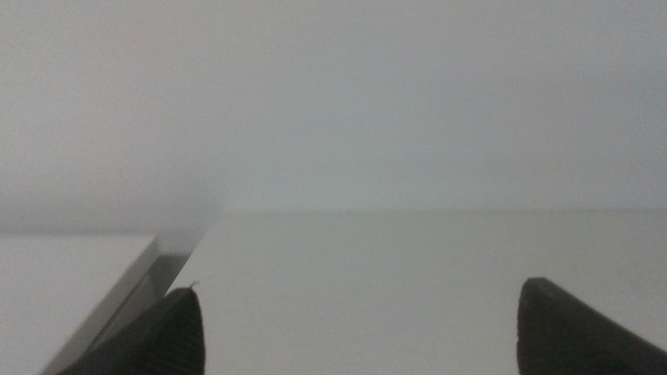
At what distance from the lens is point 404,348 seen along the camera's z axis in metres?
0.417

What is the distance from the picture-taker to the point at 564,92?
1.916 feet

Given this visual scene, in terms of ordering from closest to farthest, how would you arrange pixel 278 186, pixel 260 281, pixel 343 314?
pixel 343 314
pixel 260 281
pixel 278 186

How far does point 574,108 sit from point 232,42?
39.7cm

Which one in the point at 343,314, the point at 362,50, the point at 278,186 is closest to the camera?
the point at 343,314

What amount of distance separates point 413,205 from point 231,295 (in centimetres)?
26.1

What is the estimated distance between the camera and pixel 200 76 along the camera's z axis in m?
0.607

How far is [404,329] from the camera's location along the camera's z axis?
0.439 metres

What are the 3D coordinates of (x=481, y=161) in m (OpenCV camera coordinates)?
(0.179, -0.031, 0.622)

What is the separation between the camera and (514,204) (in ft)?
2.102

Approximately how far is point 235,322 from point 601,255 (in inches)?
14.86

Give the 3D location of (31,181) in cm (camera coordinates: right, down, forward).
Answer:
(-38.5, -0.8, 67.6)

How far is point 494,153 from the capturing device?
617 millimetres

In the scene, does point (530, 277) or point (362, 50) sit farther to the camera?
point (362, 50)

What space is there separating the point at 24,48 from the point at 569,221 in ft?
2.183

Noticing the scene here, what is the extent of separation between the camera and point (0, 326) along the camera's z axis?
47.7 centimetres

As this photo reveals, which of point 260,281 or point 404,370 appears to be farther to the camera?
point 260,281

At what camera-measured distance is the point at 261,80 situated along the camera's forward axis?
60.4 cm

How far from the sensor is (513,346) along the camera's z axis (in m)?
0.411

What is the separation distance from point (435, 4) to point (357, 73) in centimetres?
11.2

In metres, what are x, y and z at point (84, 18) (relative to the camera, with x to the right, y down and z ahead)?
(-0.278, -0.189, 0.591)

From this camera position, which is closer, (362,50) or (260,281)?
(260,281)

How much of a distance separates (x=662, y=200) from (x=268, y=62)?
0.505 meters
